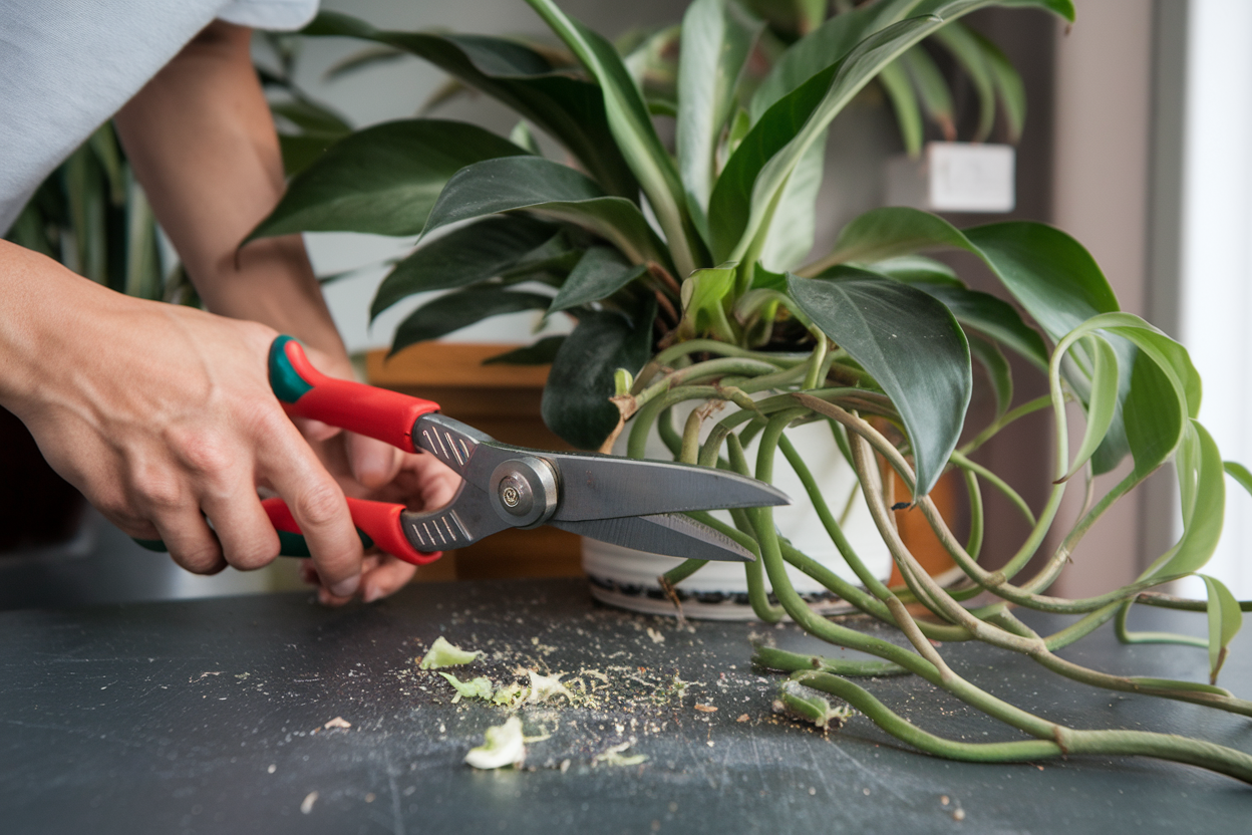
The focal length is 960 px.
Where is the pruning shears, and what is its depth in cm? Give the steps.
Location: (509, 482)
Endpoints: (278, 397), (789, 502)
Apparent size = √((789 − 278)² + (502 − 397)²) = 522 px
Physical size ≈ 19.4 cm
Depth = focal length × physical size / apparent size = 960 × 19.4 / 522 = 35.7 cm
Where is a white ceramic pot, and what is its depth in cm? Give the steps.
Location: (730, 577)
Endpoints: (592, 587), (863, 502)
Apparent size = √((863 − 592)² + (587 − 502)²) = 284 px
Physical size ≈ 13.0 cm
Depth = focal length × physical size / apparent size = 960 × 13.0 / 284 = 43.9 cm
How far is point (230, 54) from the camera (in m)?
0.53
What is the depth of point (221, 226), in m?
0.52
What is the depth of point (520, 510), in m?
0.35
